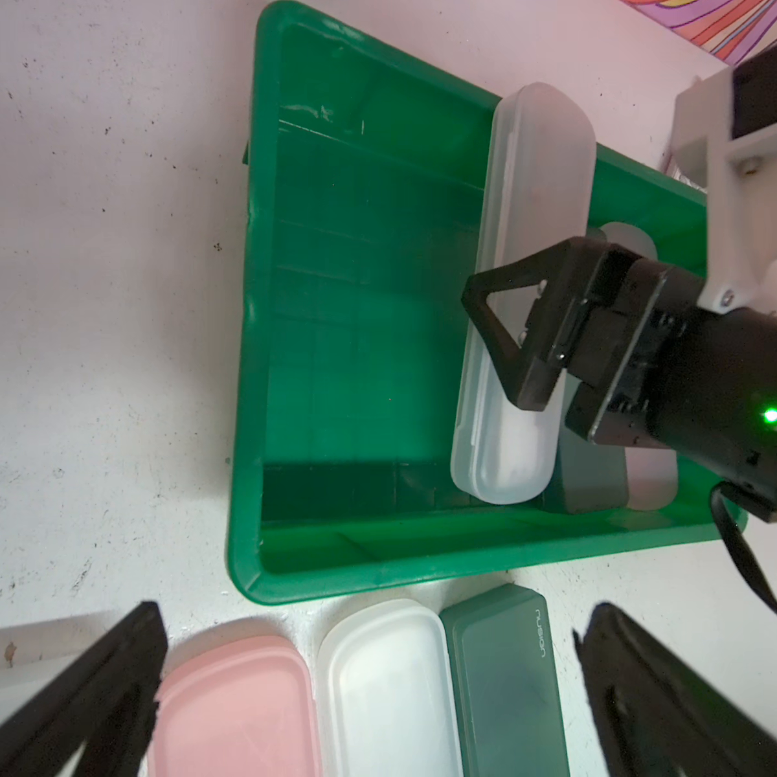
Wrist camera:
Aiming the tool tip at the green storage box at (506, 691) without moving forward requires 8 centimeters to the right and 19 centimeters down.
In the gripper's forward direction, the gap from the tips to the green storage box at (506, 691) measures 9 centimeters.
